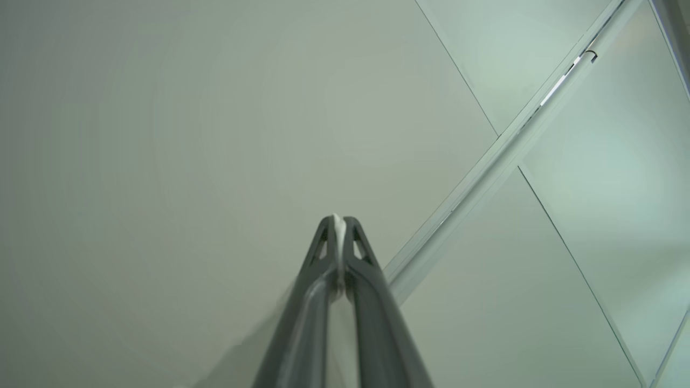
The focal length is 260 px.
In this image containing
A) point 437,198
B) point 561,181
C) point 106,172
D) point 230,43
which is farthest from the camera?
point 561,181

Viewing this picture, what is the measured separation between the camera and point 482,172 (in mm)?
476

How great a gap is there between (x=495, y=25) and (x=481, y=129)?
0.196 metres

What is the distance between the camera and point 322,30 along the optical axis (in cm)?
37.2

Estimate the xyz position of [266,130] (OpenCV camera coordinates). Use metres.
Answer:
(-0.108, -0.104, 0.360)

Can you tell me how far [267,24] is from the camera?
34.7 centimetres

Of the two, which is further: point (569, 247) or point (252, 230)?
point (569, 247)

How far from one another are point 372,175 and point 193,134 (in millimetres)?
254

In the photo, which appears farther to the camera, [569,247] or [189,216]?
[569,247]

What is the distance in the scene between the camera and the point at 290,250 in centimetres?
38.7

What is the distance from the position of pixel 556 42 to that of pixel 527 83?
0.126 m

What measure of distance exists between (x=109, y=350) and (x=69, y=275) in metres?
0.104

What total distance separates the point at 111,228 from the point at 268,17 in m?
0.333

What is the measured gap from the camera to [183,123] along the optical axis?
12.69 inches

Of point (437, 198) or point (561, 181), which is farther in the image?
point (561, 181)

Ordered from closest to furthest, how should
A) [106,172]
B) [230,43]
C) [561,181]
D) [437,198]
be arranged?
[106,172] → [230,43] → [437,198] → [561,181]

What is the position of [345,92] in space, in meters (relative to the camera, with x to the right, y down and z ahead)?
(-0.001, -0.168, 0.389)

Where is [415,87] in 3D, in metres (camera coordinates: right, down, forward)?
(0.113, -0.195, 0.428)

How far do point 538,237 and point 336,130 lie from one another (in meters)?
0.435

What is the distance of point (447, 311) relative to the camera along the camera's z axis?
0.435 m

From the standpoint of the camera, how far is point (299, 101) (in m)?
0.371

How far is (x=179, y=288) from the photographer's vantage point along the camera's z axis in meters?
0.336

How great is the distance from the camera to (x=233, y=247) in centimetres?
35.7
